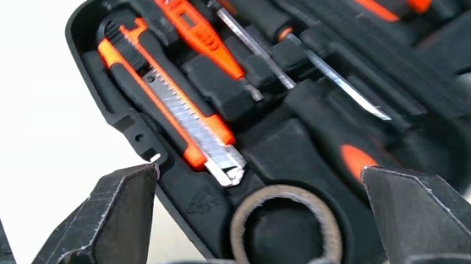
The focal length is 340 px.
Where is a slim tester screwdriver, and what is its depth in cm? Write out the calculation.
Position in the image: (183, 16)
Edge pixels: (197, 51), (216, 34)
Span in the image = √((216 − 197)² + (51 − 34)²) = 25 px
Actual span ≈ 1.7 cm
Depth = focal length × actual span ÷ span in the image = 340 × 1.7 ÷ 25 = 23.1 cm
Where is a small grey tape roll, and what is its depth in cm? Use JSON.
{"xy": [287, 232], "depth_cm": 16.5}
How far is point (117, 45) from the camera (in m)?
0.223
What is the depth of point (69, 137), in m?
0.223
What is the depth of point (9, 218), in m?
0.204
